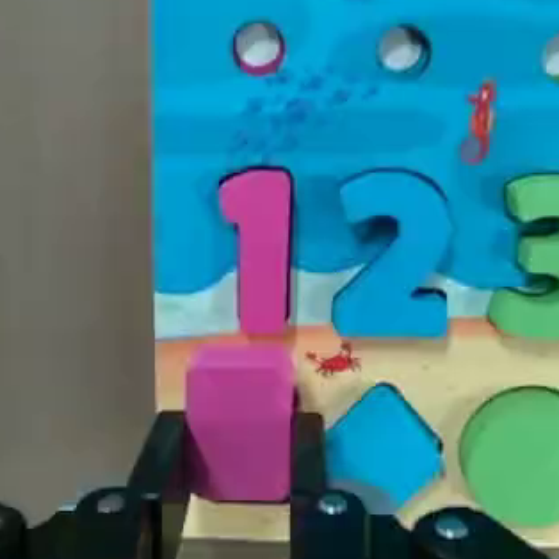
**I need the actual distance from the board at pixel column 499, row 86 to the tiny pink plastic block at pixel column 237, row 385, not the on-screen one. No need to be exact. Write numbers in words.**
Eighty-nine millimetres.

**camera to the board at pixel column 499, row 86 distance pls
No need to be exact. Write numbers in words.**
One hundred fifty-seven millimetres.

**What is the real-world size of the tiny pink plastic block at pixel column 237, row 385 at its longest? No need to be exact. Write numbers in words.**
Thirty-four millimetres.

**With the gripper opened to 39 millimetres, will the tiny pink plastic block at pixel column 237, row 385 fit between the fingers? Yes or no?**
Yes.

